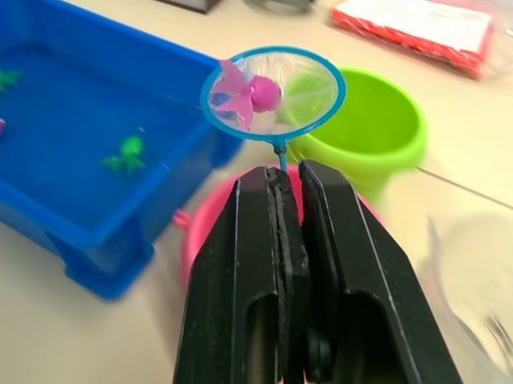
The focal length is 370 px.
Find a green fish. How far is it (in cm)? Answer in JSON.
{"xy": [133, 147], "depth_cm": 31.5}
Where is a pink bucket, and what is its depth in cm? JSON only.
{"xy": [198, 225], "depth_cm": 24.0}
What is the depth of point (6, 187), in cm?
22.1
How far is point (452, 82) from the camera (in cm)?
46.8
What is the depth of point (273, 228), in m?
0.07
